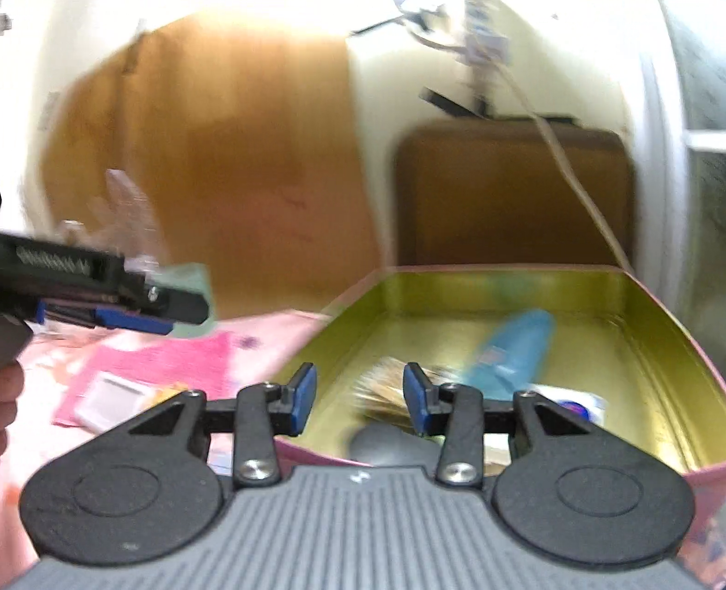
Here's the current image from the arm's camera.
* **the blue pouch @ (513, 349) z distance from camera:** 26 centimetres
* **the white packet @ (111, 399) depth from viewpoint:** 27 centimetres
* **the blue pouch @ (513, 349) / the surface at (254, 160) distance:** 41 centimetres
